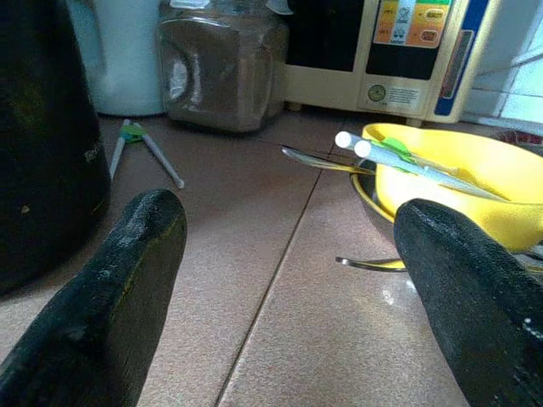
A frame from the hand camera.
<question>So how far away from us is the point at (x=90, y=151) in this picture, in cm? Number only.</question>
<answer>19</answer>
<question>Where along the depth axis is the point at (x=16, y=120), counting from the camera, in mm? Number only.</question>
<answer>147</answer>
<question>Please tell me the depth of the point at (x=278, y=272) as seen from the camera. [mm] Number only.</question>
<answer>194</answer>
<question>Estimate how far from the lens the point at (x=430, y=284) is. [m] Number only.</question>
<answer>0.08</answer>
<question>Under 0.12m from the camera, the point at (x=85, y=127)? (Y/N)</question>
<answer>N</answer>
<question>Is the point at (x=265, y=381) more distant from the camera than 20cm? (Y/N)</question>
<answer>N</answer>
